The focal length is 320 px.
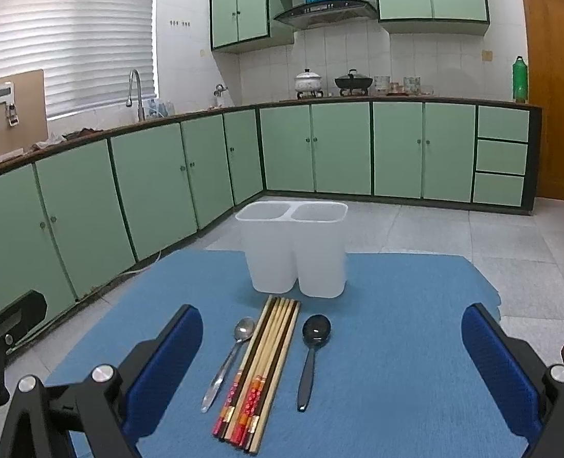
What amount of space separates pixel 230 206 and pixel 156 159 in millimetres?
741

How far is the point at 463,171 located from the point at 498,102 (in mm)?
539

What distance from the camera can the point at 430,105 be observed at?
68.90 inches

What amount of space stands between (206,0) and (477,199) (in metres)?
2.828

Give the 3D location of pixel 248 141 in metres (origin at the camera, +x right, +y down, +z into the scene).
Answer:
(-0.274, -0.673, 2.363)

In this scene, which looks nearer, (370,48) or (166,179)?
(166,179)

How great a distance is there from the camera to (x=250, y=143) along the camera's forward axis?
2.394 metres

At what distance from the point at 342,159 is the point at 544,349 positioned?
181.0 centimetres

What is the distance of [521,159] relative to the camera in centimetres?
155.3

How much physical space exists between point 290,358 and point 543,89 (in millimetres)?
2638

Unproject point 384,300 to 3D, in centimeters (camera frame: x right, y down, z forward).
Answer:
(14.0, 10.0, 41.3)

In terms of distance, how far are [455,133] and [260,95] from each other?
1902 mm

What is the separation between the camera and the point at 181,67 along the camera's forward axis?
7.451ft

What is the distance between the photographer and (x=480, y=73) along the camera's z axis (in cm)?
185.6

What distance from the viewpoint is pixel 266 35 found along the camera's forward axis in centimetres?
220.2

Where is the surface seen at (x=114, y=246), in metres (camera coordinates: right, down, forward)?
(-0.880, 0.096, 1.479)

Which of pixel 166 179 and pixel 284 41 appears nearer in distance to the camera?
pixel 166 179

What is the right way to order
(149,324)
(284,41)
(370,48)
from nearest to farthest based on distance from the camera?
(149,324), (370,48), (284,41)

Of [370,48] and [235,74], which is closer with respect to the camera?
[370,48]

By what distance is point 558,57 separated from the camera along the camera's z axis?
1.424 meters

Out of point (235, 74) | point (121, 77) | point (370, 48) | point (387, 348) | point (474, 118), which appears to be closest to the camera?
point (387, 348)

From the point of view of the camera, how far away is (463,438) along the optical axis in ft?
0.655

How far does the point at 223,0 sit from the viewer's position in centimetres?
223.6
